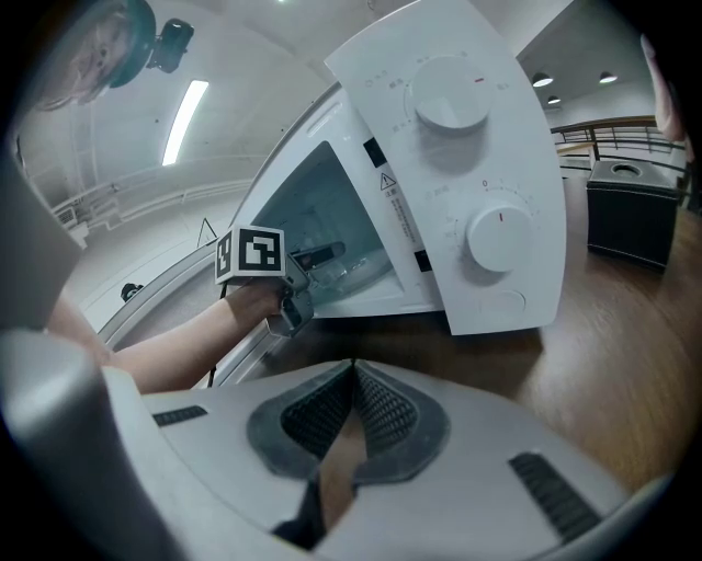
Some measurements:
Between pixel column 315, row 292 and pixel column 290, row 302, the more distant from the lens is pixel column 315, row 292.
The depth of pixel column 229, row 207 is 120 inches.
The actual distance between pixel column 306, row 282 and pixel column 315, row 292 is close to 4 inches.
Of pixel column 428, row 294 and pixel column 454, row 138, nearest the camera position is pixel column 454, row 138.
